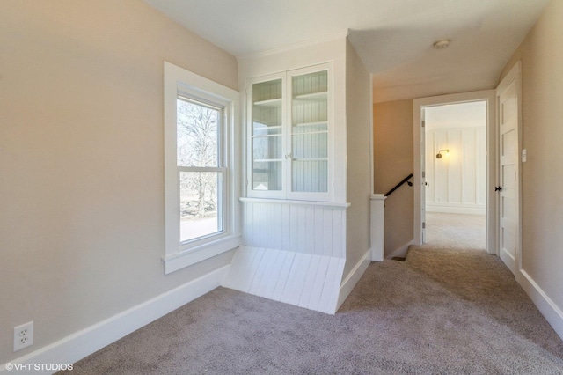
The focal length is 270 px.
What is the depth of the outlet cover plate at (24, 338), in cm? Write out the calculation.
Endpoints: (33, 321), (14, 351)
Physical size ≈ 18.2 cm
Apparent size = sqrt((33 - 14)^2 + (351 - 321)^2) = 36 px
Distance = focal length * physical size / apparent size = 270 * 18.2 / 36 = 136.5 cm
